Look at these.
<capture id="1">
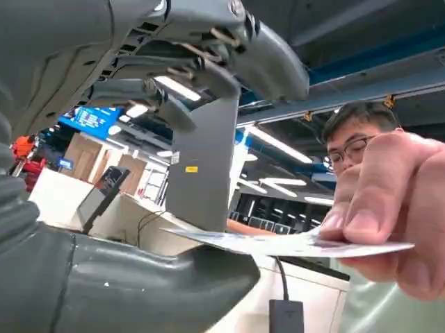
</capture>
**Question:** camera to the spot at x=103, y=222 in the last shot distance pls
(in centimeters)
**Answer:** around 148.9 cm

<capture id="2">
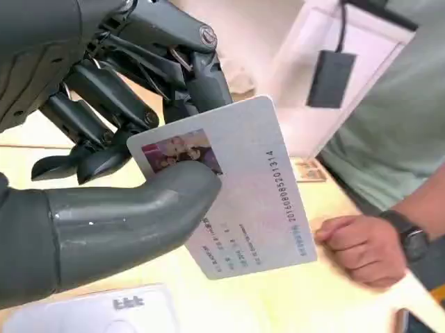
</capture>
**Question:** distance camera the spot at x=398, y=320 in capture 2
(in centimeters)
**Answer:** around 35.9 cm

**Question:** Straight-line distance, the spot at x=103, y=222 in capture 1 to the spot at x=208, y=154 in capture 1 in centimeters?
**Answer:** around 110.6 cm

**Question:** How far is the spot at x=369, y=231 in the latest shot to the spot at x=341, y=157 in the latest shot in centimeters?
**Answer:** around 37.7 cm

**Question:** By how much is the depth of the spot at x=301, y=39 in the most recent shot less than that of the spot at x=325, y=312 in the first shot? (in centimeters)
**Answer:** 9.4 cm

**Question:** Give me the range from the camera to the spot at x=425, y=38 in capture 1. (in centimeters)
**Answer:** around 213.9 cm

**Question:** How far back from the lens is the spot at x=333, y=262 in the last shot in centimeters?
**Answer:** around 38.8 cm

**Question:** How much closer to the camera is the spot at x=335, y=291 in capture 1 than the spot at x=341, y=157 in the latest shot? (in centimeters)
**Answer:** 25.0 cm

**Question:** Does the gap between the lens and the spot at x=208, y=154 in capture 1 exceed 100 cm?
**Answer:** no

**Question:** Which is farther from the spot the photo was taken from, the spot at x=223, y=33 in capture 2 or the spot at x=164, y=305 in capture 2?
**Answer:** the spot at x=223, y=33 in capture 2

